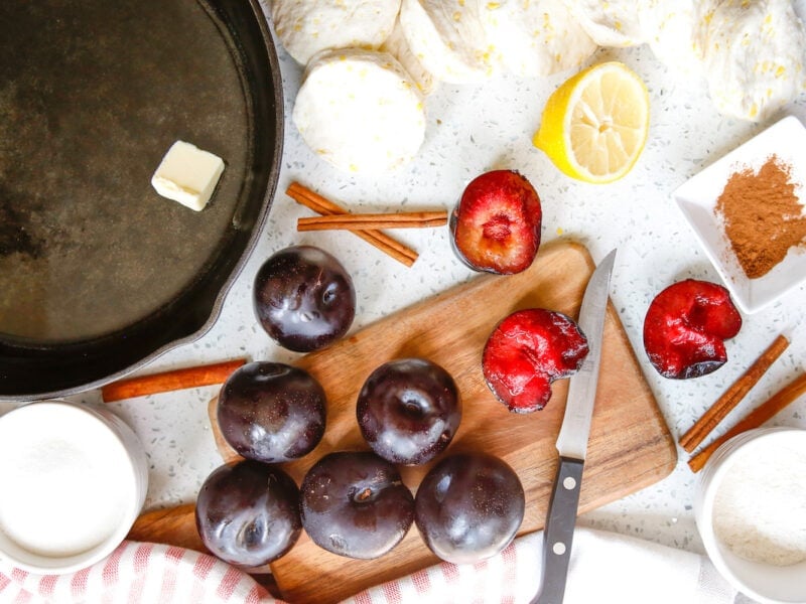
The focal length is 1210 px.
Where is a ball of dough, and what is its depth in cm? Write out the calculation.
Pixel: (360, 111)
Endpoints: (305, 73), (418, 149)
Apparent size = √((418 − 305)² + (149 − 73)²) = 136 px
Actual size ≈ 7.1 cm
Depth = focal length × actual size / apparent size = 1210 × 7.1 / 136 = 63.2 cm
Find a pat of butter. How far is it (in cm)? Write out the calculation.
Pixel: (187, 175)
Endpoints: (151, 179), (223, 170)
Apparent size = √((223 − 151)² + (179 − 170)²) = 73 px
Actual size ≈ 3.7 cm
Depth = focal length × actual size / apparent size = 1210 × 3.7 / 73 = 61.3 cm
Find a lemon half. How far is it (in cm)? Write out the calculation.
Pixel: (595, 123)
Endpoints: (565, 173), (630, 69)
Apparent size = √((630 − 565)² + (173 − 69)²) = 123 px
Actual size ≈ 6.4 cm
Depth = focal length × actual size / apparent size = 1210 × 6.4 / 123 = 63.0 cm
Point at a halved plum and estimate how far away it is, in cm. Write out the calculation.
Pixel: (531, 356)
Endpoints: (494, 394), (570, 318)
Apparent size = √((570 − 494)² + (394 − 318)²) = 107 px
Actual size ≈ 5.6 cm
Depth = focal length × actual size / apparent size = 1210 × 5.6 / 107 = 63.3 cm
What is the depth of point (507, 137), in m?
0.666
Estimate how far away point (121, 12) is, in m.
0.626
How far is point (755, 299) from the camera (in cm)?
64.4
